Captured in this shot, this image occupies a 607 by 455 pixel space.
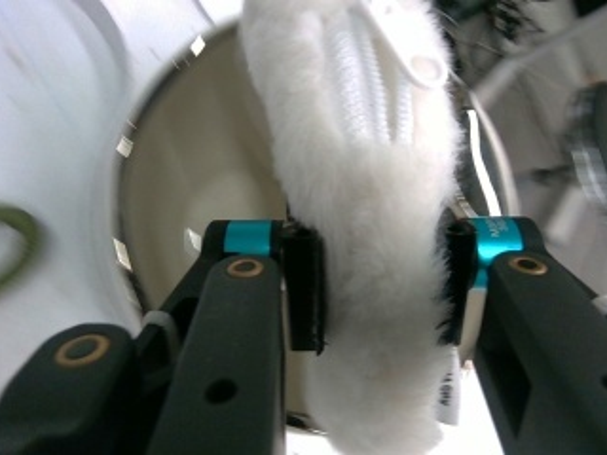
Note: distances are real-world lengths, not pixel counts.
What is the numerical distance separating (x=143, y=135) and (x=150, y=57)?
0.266 feet

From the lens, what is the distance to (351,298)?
92 mm

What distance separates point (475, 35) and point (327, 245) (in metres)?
1.760

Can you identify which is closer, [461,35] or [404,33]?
[404,33]

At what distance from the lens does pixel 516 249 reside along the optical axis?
0.271 feet

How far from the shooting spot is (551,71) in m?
1.814

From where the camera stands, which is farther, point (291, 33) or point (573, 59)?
point (573, 59)

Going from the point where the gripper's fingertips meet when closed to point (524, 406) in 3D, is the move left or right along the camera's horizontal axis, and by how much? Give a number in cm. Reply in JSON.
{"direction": "right", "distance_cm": 2.0}

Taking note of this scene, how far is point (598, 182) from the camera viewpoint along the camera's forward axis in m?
0.751

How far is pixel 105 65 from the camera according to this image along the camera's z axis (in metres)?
0.185

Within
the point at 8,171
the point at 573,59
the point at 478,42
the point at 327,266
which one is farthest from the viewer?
the point at 573,59

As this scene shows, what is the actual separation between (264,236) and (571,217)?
1.897 m

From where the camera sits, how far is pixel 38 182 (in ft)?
0.542

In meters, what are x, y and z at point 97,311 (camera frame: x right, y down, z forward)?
(-0.081, 0.033, 0.167)

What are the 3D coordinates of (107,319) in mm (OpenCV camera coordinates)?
(-78, 37, 168)

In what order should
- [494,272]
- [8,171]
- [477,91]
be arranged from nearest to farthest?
[494,272] → [8,171] → [477,91]

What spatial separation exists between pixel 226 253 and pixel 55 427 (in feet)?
0.156

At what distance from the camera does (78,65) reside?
18.0cm

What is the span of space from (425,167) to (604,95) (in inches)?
37.11

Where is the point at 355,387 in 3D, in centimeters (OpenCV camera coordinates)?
(1.3, 3.8, 9.8)

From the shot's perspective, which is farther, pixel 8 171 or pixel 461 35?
pixel 461 35

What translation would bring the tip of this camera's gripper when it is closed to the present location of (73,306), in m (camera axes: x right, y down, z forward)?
(-0.104, 0.024, 0.052)

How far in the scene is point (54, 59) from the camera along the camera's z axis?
0.175 metres

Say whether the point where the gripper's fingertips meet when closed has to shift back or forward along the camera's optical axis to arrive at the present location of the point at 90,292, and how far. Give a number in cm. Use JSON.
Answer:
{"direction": "forward", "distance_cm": 5.6}

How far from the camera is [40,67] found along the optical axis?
0.172 metres

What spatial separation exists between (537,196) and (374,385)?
66.89 inches

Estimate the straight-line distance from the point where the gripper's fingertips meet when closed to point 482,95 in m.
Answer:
1.514
